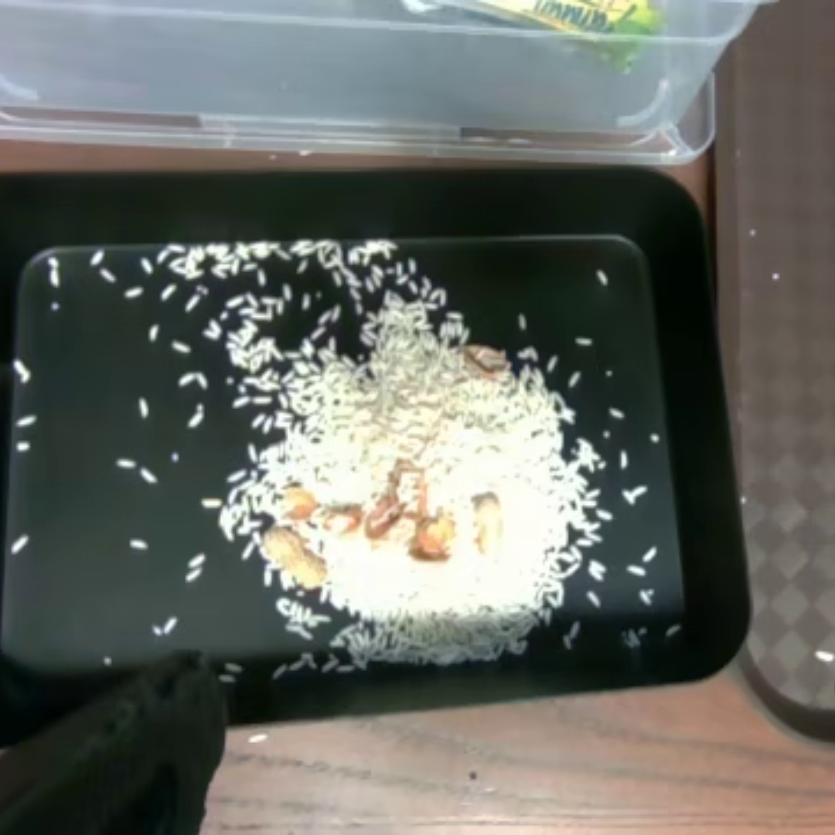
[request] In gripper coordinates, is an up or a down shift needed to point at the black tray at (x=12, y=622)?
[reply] Down.
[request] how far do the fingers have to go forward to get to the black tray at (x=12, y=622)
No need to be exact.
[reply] 5 in.
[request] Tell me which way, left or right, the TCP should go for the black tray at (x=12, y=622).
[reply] Left.
